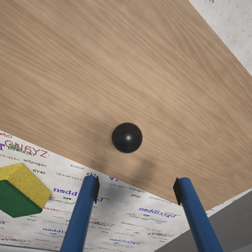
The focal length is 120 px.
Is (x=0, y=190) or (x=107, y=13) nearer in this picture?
(x=107, y=13)

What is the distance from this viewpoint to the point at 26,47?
0.403ft

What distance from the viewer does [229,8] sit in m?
0.112

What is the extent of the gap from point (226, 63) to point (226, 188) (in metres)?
0.248

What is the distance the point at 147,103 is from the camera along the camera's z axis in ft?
0.508

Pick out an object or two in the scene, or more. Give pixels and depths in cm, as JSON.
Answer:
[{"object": "sponge", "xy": [21, 191], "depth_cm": 19.2}, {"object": "ball", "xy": [127, 137], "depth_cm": 13.7}]

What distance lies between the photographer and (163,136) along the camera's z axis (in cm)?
18.2

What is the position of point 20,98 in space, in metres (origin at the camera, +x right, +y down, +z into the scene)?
(-0.129, -0.034, 0.149)

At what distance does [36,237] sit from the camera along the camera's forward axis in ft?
1.165

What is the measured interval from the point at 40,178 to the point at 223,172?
341 mm

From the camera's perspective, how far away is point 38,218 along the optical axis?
302 mm

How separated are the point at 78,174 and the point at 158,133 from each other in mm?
162

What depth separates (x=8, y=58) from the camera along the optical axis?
5.01 inches

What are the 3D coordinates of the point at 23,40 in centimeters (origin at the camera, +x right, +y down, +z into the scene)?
(-10.1, -8.5, 12.0)

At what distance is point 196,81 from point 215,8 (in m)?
0.064

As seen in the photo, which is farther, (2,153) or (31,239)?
(31,239)

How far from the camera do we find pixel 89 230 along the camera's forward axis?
341 millimetres
